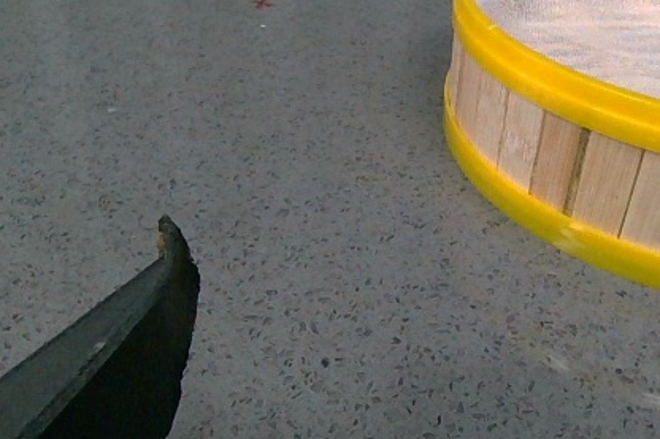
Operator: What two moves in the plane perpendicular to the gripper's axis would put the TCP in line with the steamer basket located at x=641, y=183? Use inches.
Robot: Right: 2.7 inches; down: 1.7 inches
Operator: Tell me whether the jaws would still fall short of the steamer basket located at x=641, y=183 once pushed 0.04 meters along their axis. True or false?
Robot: True
